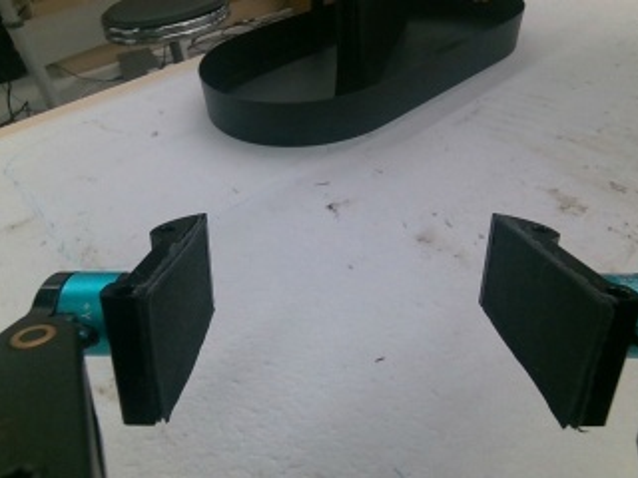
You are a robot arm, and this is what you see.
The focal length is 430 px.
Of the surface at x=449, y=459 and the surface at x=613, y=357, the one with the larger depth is the surface at x=449, y=459.
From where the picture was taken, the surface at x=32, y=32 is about 142.5 cm away.
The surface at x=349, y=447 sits 13.9 cm from the camera.
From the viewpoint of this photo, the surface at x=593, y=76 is 31.7 cm away.
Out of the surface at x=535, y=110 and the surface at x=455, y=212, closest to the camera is the surface at x=455, y=212.
